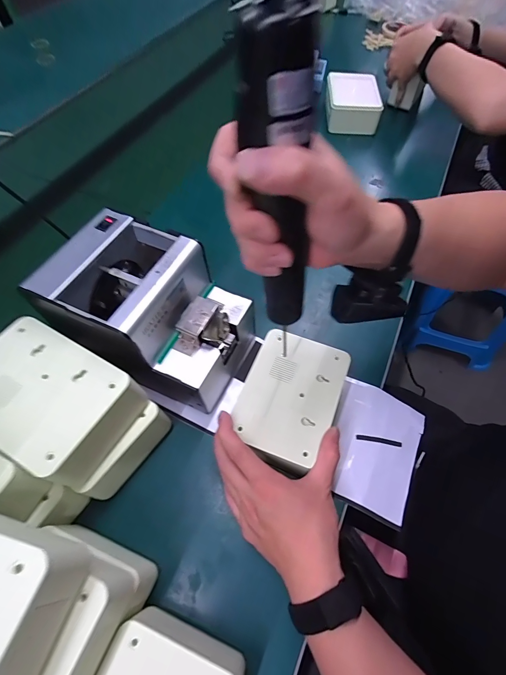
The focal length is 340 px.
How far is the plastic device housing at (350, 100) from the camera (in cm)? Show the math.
Opposite edges: (354, 73), (354, 135)
Real span ≈ 13.4 cm
Apparent span = 135 − 73 = 62 px
Depth = focal length × real span ÷ apparent span = 340 × 13.4 ÷ 62 = 73.5 cm
